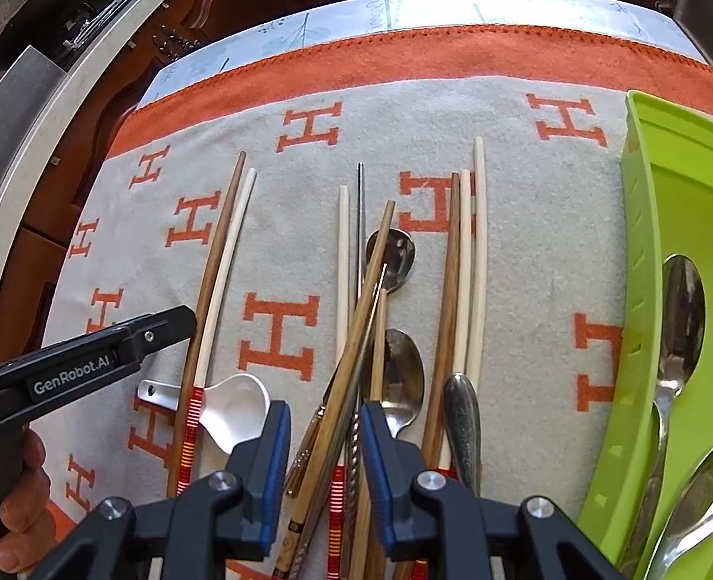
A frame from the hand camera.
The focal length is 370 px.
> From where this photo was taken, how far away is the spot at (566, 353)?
0.144 m.
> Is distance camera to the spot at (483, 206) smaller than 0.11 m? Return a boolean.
False
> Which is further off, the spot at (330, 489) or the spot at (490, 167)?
The spot at (490, 167).
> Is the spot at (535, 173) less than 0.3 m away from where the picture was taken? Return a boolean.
True
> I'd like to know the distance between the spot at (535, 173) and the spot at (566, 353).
0.098 m.
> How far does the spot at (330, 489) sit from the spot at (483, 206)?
0.157 m.
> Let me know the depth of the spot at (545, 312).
0.154 m.
